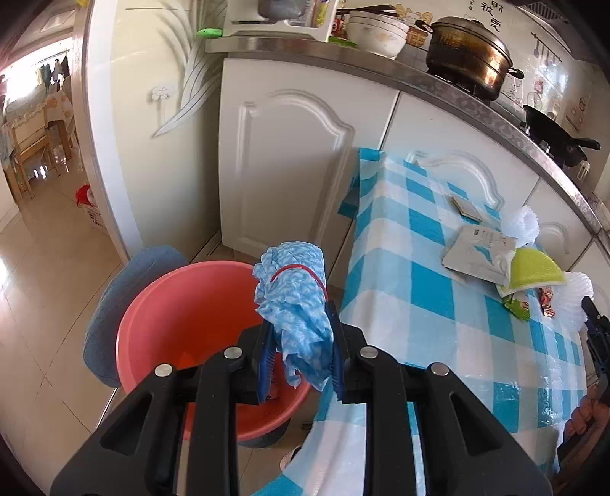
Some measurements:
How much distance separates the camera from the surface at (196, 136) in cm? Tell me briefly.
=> About 56.4 centimeters.
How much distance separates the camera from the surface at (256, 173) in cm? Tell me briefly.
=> About 58.7 centimeters.
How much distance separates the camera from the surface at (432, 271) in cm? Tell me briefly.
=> About 22.1 centimeters.
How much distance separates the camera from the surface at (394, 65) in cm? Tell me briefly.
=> About 30.6 centimeters.
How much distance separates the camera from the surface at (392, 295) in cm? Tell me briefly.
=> About 18.9 centimeters.
